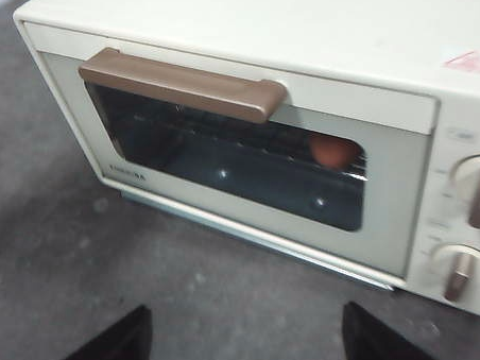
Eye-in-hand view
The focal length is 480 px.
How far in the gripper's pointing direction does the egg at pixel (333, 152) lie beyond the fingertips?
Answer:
It's 21.3 centimeters.
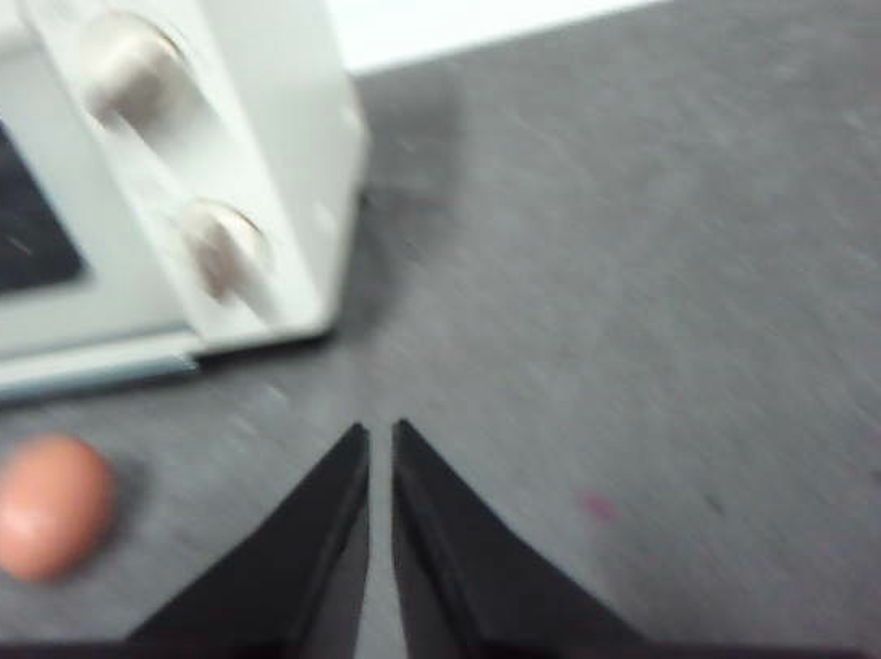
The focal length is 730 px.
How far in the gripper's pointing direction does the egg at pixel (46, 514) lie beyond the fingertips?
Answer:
It's 12.0 centimeters.
